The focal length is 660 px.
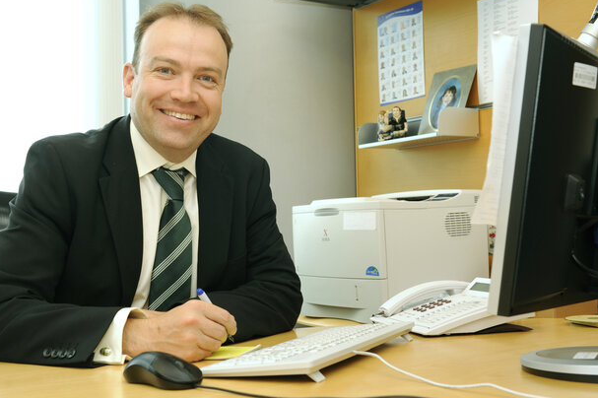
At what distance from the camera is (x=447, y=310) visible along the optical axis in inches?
54.8

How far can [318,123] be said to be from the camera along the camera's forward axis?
299 centimetres

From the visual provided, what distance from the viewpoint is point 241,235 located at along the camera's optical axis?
164cm

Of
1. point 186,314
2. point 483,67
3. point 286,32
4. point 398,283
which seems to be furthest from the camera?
point 286,32

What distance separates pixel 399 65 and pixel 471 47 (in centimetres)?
38

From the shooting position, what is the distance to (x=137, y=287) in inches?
58.0

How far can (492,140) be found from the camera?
0.85 m

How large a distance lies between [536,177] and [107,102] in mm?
2060

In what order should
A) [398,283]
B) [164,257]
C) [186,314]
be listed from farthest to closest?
[398,283] > [164,257] > [186,314]

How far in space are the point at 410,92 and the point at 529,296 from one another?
1.89 m

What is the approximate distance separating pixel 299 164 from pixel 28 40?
3.98 feet

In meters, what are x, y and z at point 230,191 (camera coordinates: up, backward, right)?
(0.02, -1.64, -0.17)

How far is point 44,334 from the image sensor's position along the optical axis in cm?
115

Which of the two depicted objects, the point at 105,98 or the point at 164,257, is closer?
the point at 164,257

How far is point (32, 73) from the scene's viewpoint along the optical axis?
2460 millimetres

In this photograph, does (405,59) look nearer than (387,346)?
No

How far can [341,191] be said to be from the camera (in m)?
3.02

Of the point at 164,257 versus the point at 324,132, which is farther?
the point at 324,132

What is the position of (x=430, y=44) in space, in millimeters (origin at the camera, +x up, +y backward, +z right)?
(605, -2592, 514)

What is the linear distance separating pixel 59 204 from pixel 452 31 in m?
1.67

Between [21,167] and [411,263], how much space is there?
59.0 inches

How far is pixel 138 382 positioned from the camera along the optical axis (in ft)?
3.16

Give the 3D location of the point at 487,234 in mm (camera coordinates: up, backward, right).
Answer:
(-110, -2025, 575)
